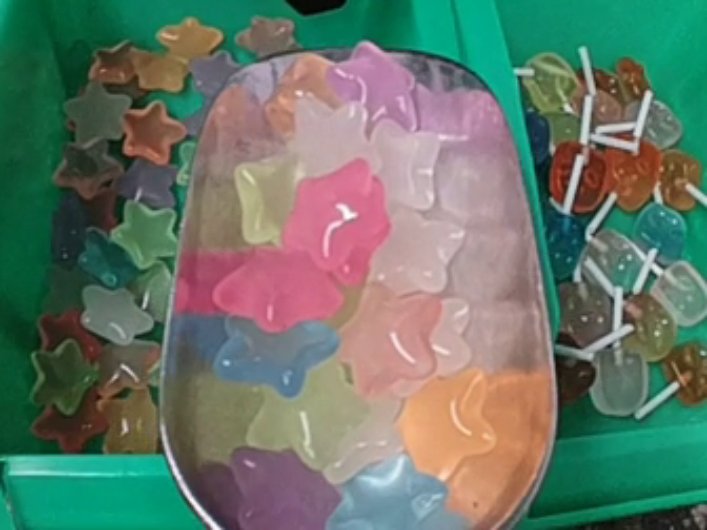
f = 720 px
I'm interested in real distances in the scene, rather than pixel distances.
The distance separating the spot at (463,45) and the spot at (11,303) is roughly 13 cm.
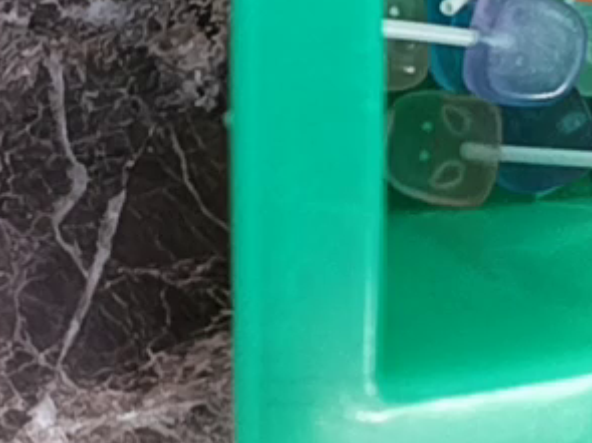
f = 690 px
The distance separating the spot at (9,125) and the spot at (17,245) is roughly 3 cm.
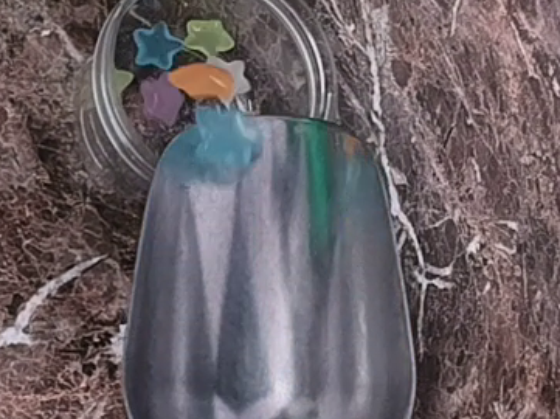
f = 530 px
The distance separating the spot at (177,277) and the spot at (75,410) is roughly 12 cm.
